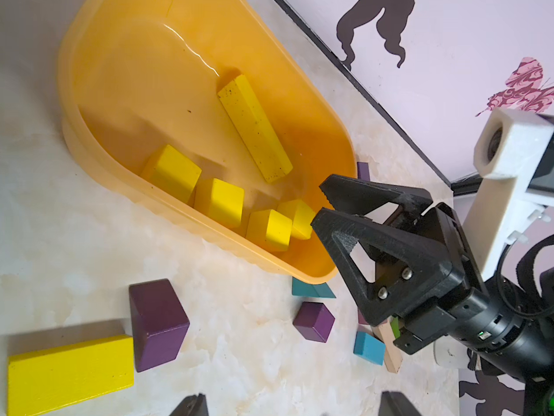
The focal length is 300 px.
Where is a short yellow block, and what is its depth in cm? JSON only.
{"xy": [56, 377], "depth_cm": 16.5}
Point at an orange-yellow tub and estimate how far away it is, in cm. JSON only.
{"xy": [156, 47], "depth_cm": 23.1}
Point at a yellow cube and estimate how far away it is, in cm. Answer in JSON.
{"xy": [171, 171], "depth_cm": 20.4}
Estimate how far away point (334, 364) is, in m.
0.374
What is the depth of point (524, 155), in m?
0.149
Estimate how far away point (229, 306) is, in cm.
26.8
